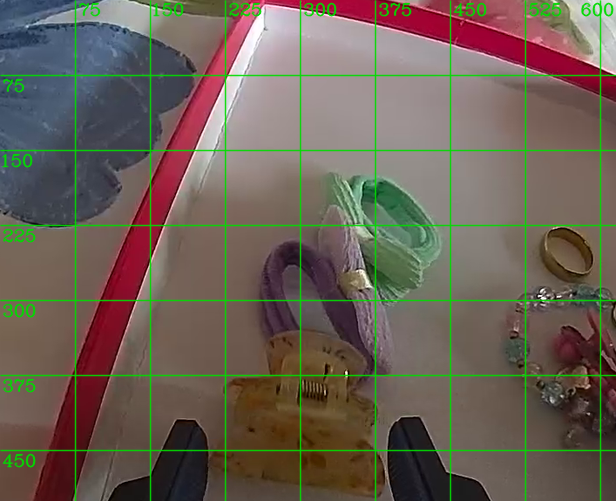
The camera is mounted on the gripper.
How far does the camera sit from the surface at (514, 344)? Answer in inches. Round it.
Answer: 6
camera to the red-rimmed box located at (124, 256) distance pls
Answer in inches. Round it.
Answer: 5
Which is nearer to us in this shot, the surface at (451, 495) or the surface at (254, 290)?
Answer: surface at (451, 495)
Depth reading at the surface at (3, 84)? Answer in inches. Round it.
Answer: 7
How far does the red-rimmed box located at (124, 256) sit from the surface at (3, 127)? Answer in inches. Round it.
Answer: 3
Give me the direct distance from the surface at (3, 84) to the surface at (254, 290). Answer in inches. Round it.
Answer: 5
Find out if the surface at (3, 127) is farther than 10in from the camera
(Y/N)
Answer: N
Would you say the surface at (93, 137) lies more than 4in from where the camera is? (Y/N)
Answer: Y
